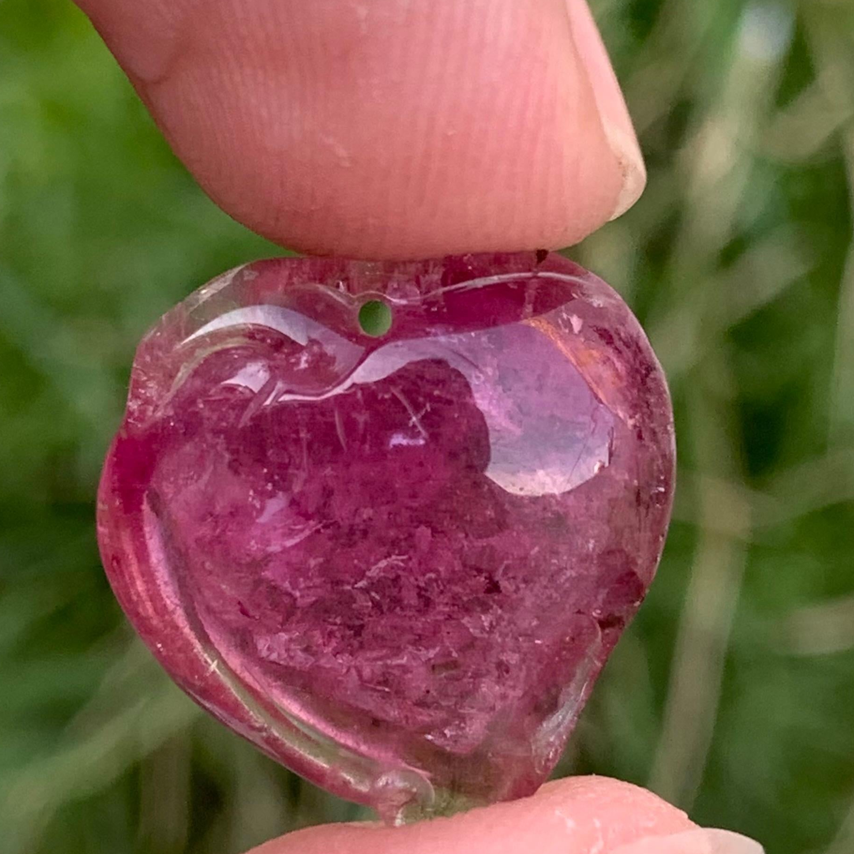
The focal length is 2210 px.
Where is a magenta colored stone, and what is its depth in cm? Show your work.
Location: (393, 515)
Edges: (124, 609), (669, 409)
Span in the image = √((669 - 124)² + (609 - 409)²) = 581 px
Real span ≈ 2.1 cm
Depth = focal length · real span / span in the image = 2210 · 2.1 / 581 = 8.0 cm
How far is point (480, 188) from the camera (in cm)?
8.4
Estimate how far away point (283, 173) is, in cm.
8.7
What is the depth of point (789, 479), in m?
0.11
